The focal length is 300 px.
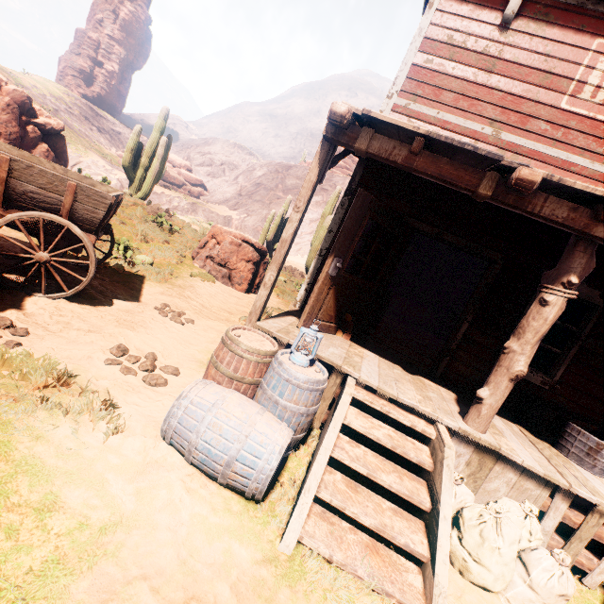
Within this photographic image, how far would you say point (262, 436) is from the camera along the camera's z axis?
2.50 m

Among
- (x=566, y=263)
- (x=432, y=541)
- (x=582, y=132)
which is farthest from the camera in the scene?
(x=582, y=132)

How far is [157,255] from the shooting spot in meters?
8.02

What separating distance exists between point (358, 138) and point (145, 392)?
3.62 metres

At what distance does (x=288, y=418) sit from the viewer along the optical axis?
9.91 feet

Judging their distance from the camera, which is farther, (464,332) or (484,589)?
(464,332)

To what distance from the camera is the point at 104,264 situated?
20.1 feet

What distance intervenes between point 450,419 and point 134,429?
339 cm

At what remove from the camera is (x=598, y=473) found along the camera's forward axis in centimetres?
390

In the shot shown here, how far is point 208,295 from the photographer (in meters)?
7.22

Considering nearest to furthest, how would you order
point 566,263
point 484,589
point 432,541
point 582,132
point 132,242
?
1. point 432,541
2. point 484,589
3. point 566,263
4. point 582,132
5. point 132,242

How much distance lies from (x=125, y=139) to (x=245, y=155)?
71.8 ft

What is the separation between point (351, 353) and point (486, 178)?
2.71 m

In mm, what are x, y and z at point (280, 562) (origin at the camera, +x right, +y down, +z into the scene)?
(-153, 1877, 2172)

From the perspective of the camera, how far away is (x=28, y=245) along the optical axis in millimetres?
5559

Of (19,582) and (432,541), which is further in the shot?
(432,541)

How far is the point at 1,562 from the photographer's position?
1518 mm

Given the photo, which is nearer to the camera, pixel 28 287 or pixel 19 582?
pixel 19 582

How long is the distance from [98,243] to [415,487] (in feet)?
26.6

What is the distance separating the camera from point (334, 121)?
3.23 m

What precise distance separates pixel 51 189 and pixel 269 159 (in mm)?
76995

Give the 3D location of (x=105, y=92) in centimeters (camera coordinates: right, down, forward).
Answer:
(-3339, -3547, 5125)

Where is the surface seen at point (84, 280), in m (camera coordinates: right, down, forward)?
(-3.02, -0.29, 4.19)
